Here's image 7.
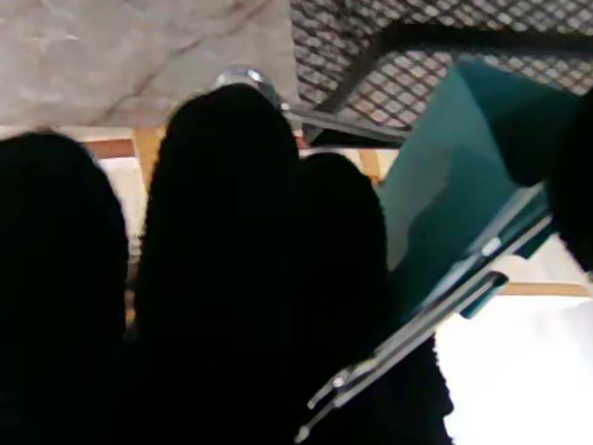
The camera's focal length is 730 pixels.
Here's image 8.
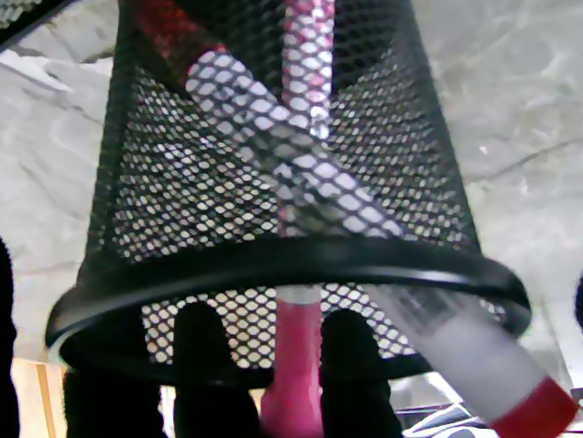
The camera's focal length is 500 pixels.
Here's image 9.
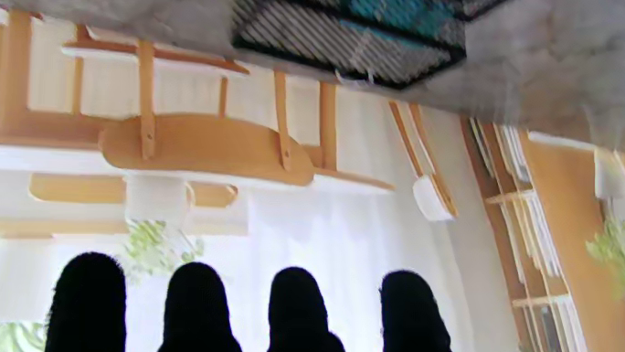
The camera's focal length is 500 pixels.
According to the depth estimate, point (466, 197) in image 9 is 0.55 metres from the camera.
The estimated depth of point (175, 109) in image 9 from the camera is 0.41 metres.
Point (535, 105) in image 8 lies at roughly 0.19 metres from the camera.
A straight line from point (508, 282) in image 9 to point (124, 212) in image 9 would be 0.38 metres long.
